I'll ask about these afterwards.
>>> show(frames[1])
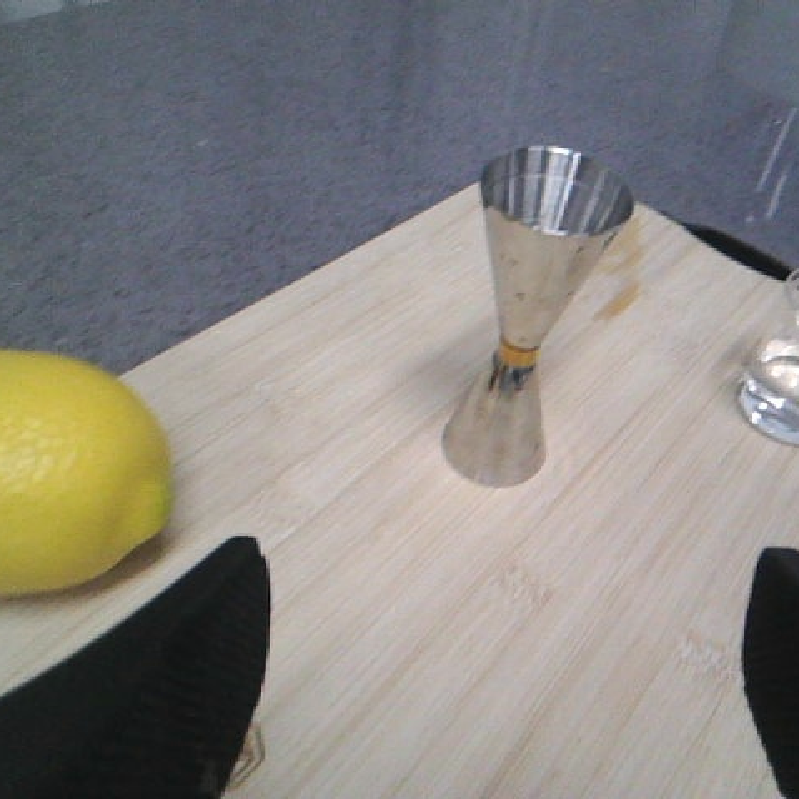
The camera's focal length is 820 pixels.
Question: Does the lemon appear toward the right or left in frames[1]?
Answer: left

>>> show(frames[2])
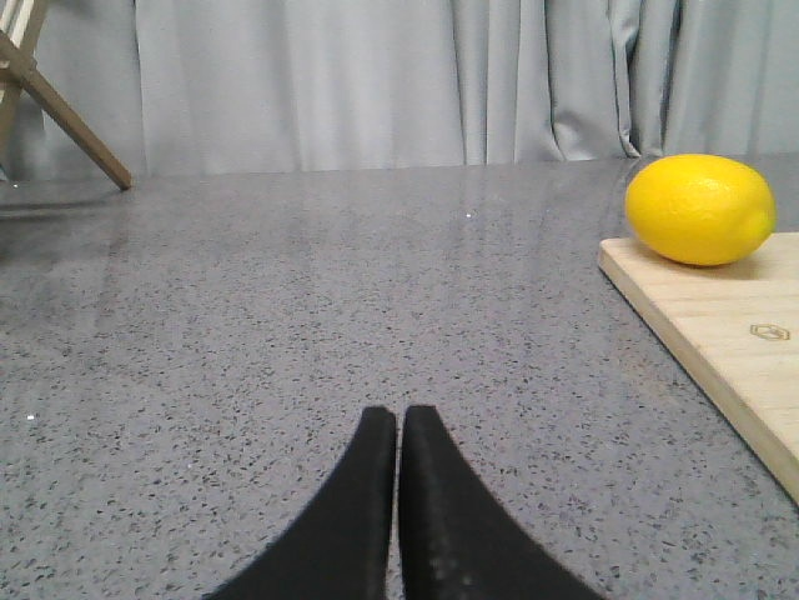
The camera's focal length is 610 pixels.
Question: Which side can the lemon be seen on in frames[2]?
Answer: right

